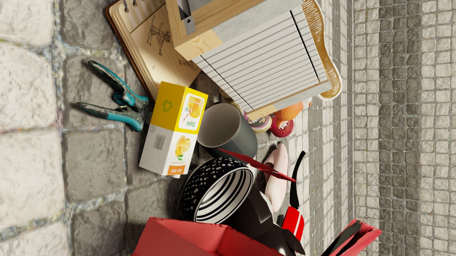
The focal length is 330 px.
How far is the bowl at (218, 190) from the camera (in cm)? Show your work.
Edge pixels: (183, 189), (251, 189)
Physical size across the view ~ 10.8 cm
Size in pixels = 251 - 183 = 68 px
Depth = focal length * physical size / size in pixels = 330 * 10.8 / 68 = 52.4 cm
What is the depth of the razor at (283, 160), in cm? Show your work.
Edge pixels: (282, 141), (282, 173)
Physical size across the view ~ 9.1 cm
Size in pixels = 173 - 141 = 32 px
Depth = focal length * physical size / size in pixels = 330 * 9.1 / 32 = 93.8 cm
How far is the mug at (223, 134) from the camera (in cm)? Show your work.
Edge pixels: (197, 139), (257, 139)
Physical size across the view ~ 10.5 cm
Size in pixels = 257 - 197 = 60 px
Depth = focal length * physical size / size in pixels = 330 * 10.5 / 60 = 57.8 cm
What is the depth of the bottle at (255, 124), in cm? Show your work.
Edge pixels: (218, 90), (272, 120)
Physical size across the view ~ 12.2 cm
Size in pixels = sqrt((272 - 218)**2 + (120 - 90)**2) = 62 px
Depth = focal length * physical size / size in pixels = 330 * 12.2 / 62 = 64.9 cm
